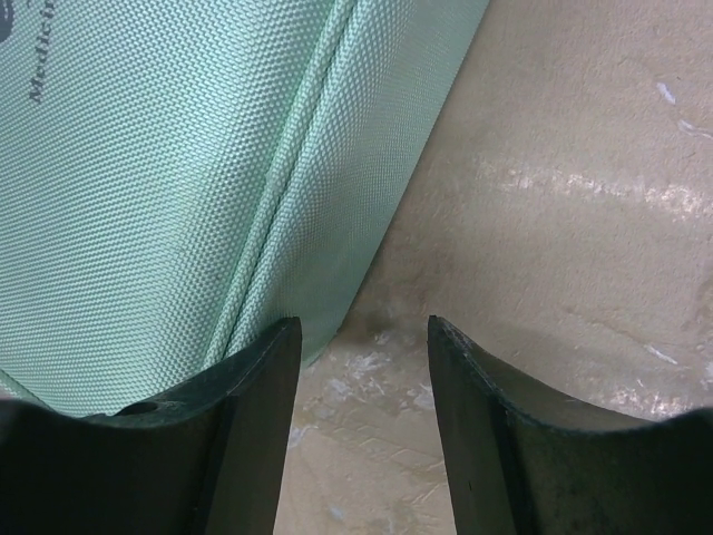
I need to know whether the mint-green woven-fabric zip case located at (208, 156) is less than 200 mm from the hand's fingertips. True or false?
true
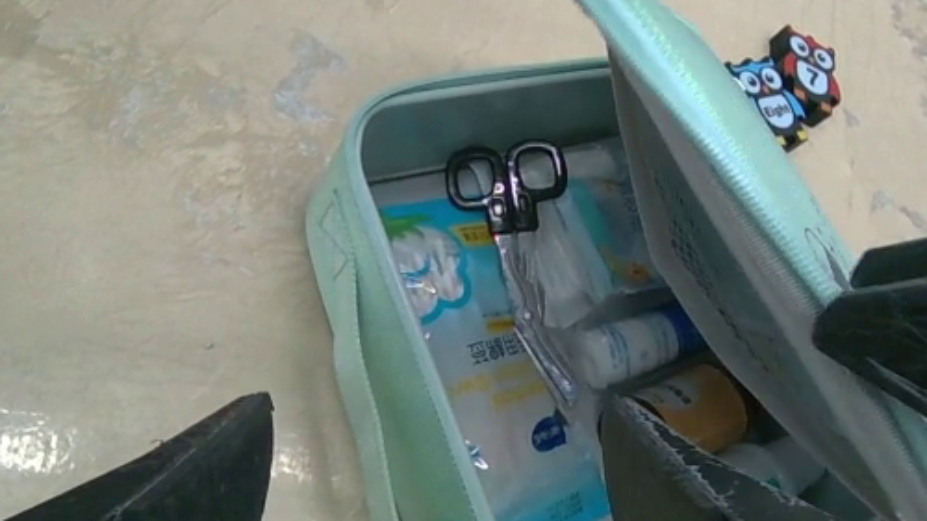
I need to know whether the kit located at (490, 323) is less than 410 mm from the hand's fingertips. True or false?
true
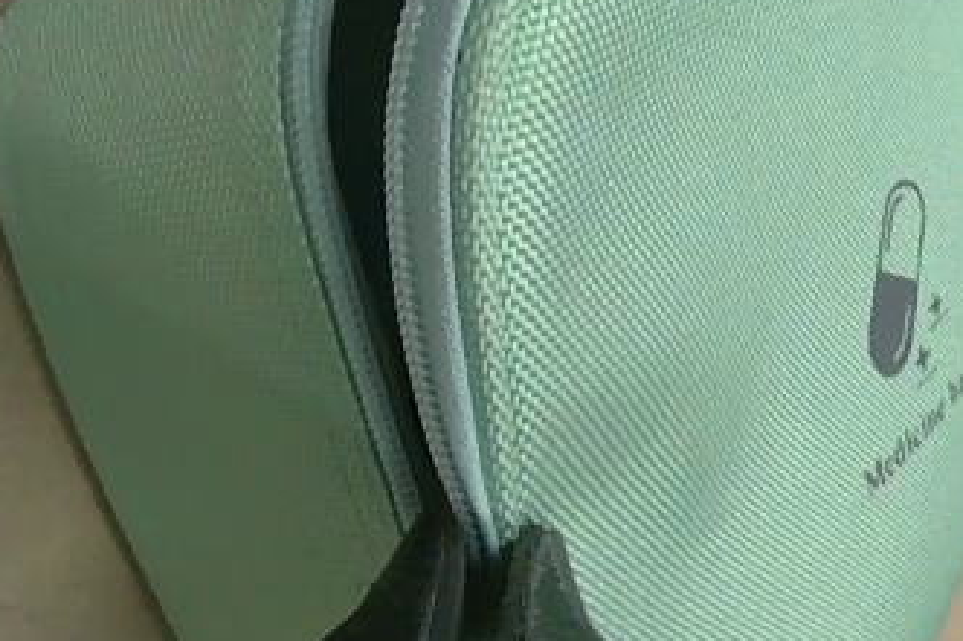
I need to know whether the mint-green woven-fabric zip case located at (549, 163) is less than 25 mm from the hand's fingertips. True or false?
false
